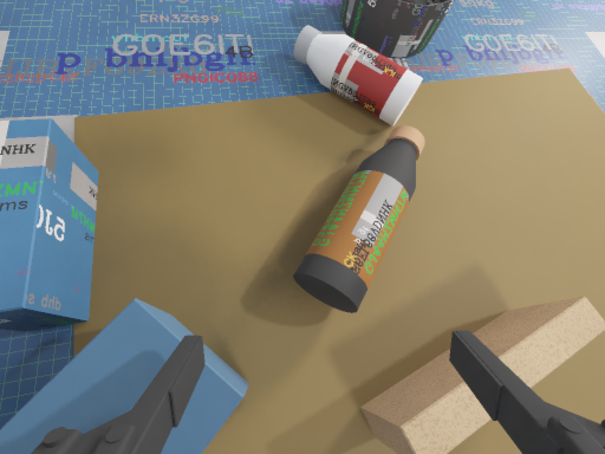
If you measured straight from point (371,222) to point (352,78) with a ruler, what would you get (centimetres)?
14.3

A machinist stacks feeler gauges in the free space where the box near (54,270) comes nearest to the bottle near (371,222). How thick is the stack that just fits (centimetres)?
13.2

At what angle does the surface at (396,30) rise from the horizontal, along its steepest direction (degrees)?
87

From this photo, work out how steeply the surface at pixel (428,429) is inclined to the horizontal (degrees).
0

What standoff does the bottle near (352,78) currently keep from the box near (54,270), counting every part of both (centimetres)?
19.6

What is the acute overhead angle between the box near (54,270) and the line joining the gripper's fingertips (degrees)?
80

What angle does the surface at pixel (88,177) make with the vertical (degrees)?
0

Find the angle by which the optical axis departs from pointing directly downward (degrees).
24

